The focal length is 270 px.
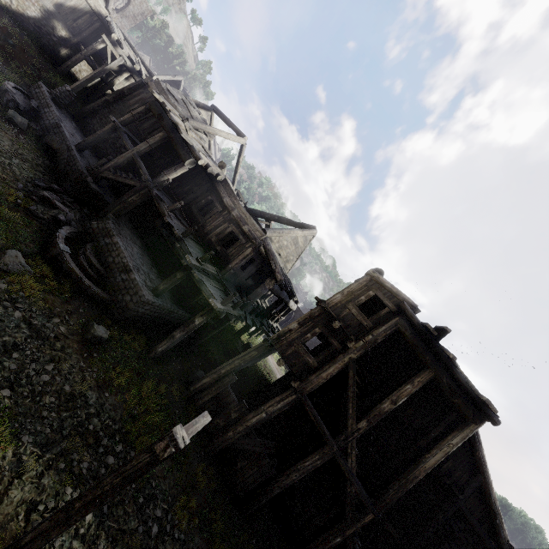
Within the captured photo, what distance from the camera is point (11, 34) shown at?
56.7 feet

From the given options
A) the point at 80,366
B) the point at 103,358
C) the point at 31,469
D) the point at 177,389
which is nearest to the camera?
the point at 31,469

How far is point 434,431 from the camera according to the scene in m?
12.0

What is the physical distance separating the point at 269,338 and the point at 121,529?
7.04m

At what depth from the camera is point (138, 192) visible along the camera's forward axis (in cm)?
1308

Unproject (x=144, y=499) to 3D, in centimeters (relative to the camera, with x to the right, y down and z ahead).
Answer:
(-360, 624, 761)

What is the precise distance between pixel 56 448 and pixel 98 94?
25.5 metres

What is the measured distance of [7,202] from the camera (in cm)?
1014

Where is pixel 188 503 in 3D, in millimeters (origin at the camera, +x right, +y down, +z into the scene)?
(-2670, 7105, 8500)

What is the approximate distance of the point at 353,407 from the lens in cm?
1066

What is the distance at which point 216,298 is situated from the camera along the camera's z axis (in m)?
11.3

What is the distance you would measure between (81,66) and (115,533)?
29.6m

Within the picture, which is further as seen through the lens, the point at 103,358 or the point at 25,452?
the point at 103,358

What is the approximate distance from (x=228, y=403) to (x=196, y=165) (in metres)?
12.7

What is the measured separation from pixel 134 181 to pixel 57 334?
8.04 meters

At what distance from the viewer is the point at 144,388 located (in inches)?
385

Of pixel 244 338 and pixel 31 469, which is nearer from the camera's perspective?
pixel 31 469

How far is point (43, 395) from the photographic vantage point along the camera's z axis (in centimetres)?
711

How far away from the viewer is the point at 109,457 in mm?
7477

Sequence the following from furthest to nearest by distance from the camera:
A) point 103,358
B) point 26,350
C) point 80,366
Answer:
point 103,358 > point 80,366 > point 26,350

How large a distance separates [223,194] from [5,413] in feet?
39.9

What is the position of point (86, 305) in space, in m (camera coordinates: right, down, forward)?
(-6.90, 1.15, 10.06)
